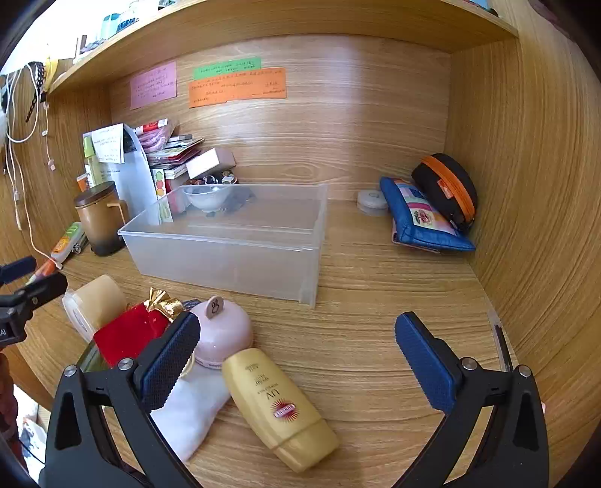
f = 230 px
As seen in the photo, which lies farther from the camera: the wooden desk located at (x=375, y=300) or the spot at (x=394, y=434)? Answer in a sentence. Comparing the spot at (x=394, y=434) and the wooden desk located at (x=375, y=300), the more distant object is the wooden desk located at (x=375, y=300).
As seen in the photo, which lies farther from the camera: the spot at (x=186, y=348) or the spot at (x=262, y=130)? Answer in a sentence. Comparing the spot at (x=262, y=130) and the spot at (x=186, y=348), the more distant object is the spot at (x=262, y=130).
As seen in the photo, which lies farther from the camera: the spot at (x=154, y=150) or the spot at (x=141, y=267)? Answer in a sentence. Comparing the spot at (x=141, y=267) and the spot at (x=154, y=150), the more distant object is the spot at (x=154, y=150).
As seen in the photo, which lies farther from the camera: the spot at (x=277, y=354) or the spot at (x=389, y=383)? Answer in a sentence. Comparing the spot at (x=389, y=383) and the spot at (x=277, y=354), the more distant object is the spot at (x=277, y=354).
Give an estimate of the distance between the wooden desk located at (x=375, y=300) and the spot at (x=141, y=267). Answer in inches. Answer in a sentence. In the real scene, the wooden desk located at (x=375, y=300) and the spot at (x=141, y=267) are separated by 12.3 inches, point to point.
How far are the spot at (x=262, y=130) and the spot at (x=277, y=354) from each other? Answer in inches. Answer in a sentence. A straight line from the spot at (x=262, y=130) to the spot at (x=277, y=354) would be 15.8 inches long.
